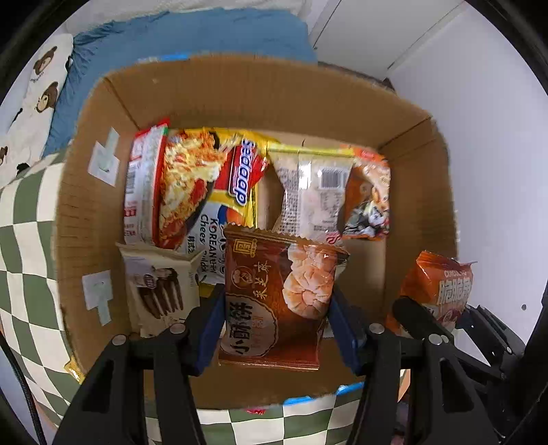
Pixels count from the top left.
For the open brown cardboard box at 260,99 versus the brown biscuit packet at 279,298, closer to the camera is the brown biscuit packet.
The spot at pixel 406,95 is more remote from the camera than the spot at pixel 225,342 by 120.2 centimeters.
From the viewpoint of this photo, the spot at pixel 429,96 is 107.0 centimeters away.
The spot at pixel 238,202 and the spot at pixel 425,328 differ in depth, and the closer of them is the spot at pixel 425,328.
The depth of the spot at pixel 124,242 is 18.3 centimeters.
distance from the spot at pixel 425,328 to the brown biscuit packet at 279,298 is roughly 9.2 centimeters
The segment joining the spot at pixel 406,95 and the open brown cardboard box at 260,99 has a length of 198.0 centimeters.
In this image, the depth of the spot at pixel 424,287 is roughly 10.4 centimeters.
